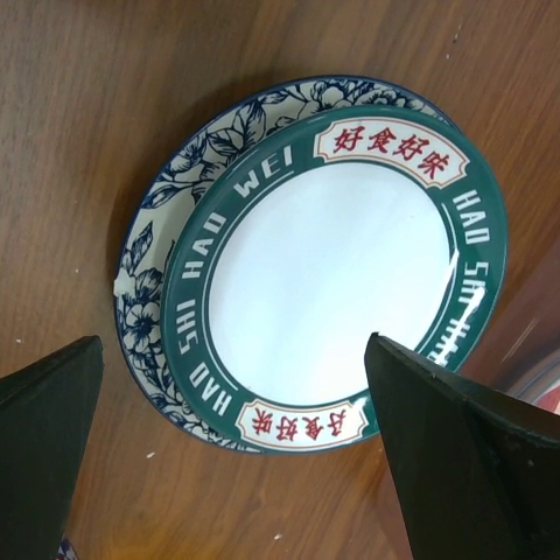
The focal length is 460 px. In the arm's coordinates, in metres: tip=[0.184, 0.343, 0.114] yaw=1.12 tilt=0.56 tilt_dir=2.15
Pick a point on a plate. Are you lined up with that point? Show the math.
Plate: at (358, 224)
Where the gripper would land: (186, 267)
Error right in the image ≈ 0.097 m
Error up in the image ≈ 0.009 m
Image right, in the arm's axes = (cos(yaw), sin(yaw)) = (cos(1.12), sin(1.12)) = (0.436, 0.900)
Image up, in the arm's axes = (-sin(yaw), cos(yaw)) = (-0.900, 0.436)
Move = error right × image right + error up × image up = 0.097 × (0.436, 0.900) + 0.009 × (-0.900, 0.436) = (0.034, 0.091) m
Goal = tip + move = (0.184, 0.343) + (0.034, 0.091) = (0.218, 0.434) m
Distance to move = √(0.034² + 0.091²) = 0.097 m
Lined up (within 0.02 m)? 0.097 ≥ 0.02, so no
